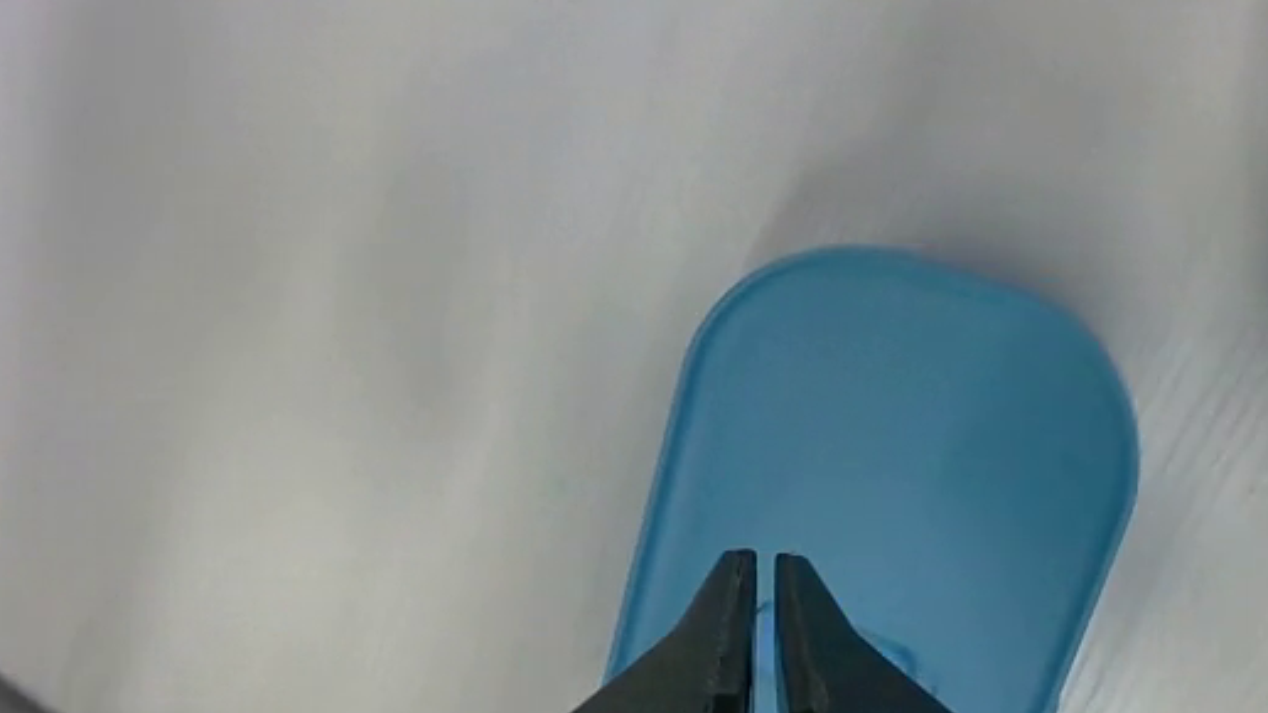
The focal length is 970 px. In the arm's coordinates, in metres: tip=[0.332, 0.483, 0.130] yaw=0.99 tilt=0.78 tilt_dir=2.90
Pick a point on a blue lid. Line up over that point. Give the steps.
Blue lid: pixel (898, 421)
Going straight down, the gripper lands at: (864, 495)
Gap right in the image ≈ 0.008 m
Gap up in the image ≈ 0.017 m
Image right, in the arm's axes = (cos(yaw), sin(yaw)) = (cos(0.99), sin(0.99)) = (0.549, 0.836)
Image up, in the arm's axes = (-sin(yaw), cos(yaw)) = (-0.836, 0.549)
Move = gap right × image right + gap up × image up = 0.008 × (0.549, 0.836) + 0.017 × (-0.836, 0.549) = (-0.010, 0.016) m
Target = tip + move = (0.332, 0.483) + (-0.010, 0.016) = (0.322, 0.499) m
Length of the move = √((-0.010)² + 0.016²) = 0.019 m
Lined up already (within 0.02 m)? 0.019 < 0.02, so yes
